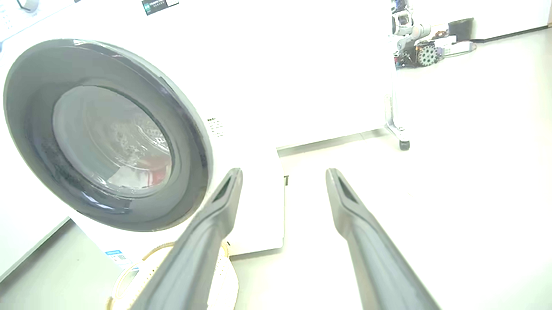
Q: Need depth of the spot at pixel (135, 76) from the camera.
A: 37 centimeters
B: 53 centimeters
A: A
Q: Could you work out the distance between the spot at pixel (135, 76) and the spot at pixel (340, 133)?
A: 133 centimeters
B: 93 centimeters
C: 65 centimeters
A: B
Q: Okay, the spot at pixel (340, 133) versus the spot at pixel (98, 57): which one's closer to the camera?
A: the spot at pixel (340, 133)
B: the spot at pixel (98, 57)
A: B
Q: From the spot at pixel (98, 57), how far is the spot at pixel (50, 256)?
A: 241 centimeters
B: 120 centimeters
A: B
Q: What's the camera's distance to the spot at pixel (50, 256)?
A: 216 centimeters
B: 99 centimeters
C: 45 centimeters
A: B
